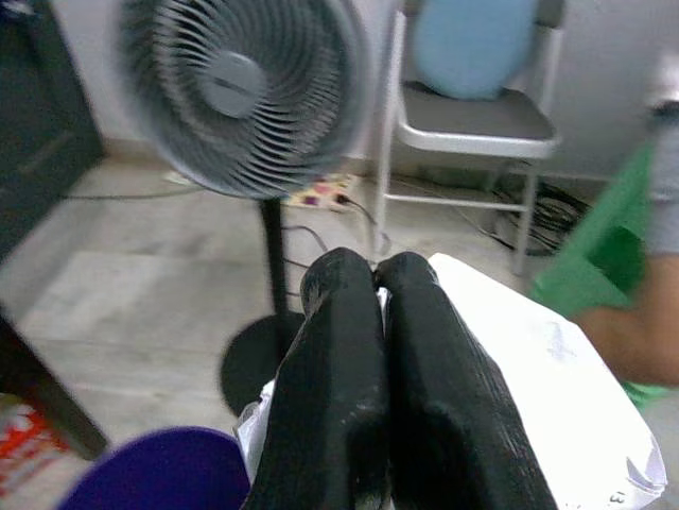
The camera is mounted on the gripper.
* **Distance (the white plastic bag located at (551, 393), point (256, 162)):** 42.6 cm
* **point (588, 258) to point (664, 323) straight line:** 38.4 cm
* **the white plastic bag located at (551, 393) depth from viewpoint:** 9.8 cm
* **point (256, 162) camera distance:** 47.9 cm
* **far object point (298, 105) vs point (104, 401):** point (104, 401)
